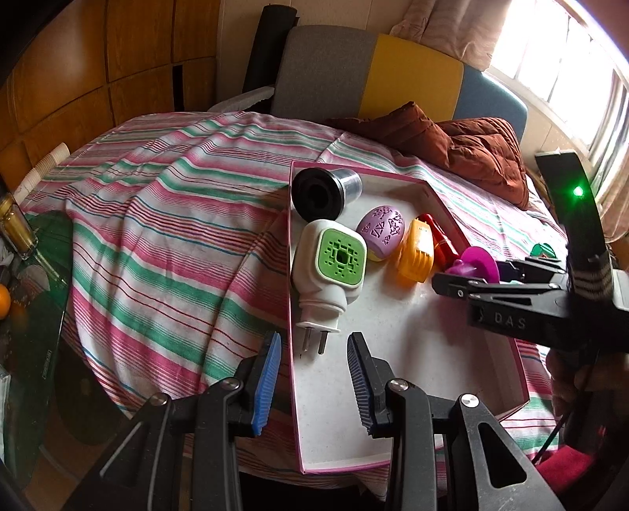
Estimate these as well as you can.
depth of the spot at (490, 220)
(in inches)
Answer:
Approximately 13.3 inches.
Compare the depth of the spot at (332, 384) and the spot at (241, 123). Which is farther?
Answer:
The spot at (241, 123), by depth.
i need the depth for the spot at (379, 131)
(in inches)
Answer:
16.0 inches or so.
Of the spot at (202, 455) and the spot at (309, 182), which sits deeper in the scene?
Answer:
The farther one is the spot at (309, 182).
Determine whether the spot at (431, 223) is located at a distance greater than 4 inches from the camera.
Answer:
Yep
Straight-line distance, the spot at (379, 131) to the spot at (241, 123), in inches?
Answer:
About 11.1 inches apart.
